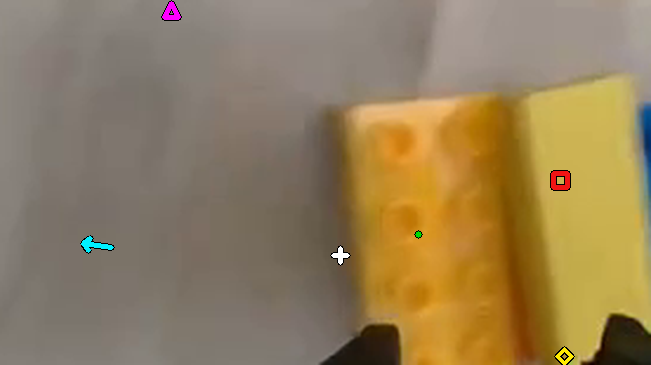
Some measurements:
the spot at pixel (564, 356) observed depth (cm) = 14.6
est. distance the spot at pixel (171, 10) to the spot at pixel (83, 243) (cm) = 5.0
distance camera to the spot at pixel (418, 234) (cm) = 15.4
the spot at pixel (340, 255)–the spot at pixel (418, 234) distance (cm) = 2.5
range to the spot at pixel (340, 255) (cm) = 17.3
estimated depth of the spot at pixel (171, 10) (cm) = 16.0
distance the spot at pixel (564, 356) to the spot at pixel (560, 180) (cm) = 3.6
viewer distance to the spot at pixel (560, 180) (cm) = 14.1
